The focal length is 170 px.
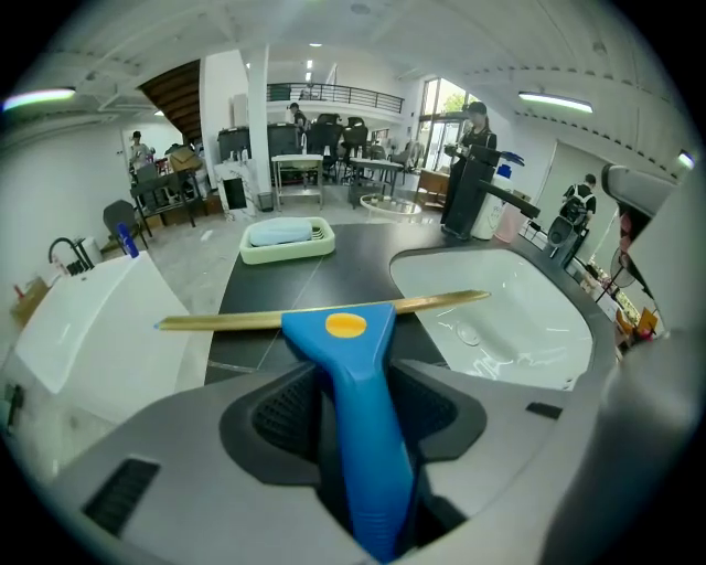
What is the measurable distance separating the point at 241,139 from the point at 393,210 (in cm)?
271.5

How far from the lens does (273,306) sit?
0.529 ft

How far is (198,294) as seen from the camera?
112.8cm

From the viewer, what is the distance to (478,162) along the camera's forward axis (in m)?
0.235

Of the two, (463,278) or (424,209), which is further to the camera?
(424,209)

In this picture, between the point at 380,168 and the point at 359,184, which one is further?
the point at 359,184

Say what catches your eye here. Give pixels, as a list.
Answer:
- squeegee (355, 330)

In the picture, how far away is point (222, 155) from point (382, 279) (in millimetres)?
3542

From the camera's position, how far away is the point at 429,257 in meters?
0.262

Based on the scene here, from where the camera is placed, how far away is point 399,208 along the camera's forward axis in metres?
1.675

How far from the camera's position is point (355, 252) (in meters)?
0.243

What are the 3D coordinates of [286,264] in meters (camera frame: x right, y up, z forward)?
(-0.084, 0.020, 0.209)

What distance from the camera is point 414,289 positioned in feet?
0.669

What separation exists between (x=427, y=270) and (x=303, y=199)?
3.416m

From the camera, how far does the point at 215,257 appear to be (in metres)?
1.512

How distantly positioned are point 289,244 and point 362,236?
0.123 m

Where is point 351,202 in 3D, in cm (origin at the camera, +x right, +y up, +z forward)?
(1.3, 148.6, 305.0)

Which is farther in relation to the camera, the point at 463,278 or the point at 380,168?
the point at 380,168
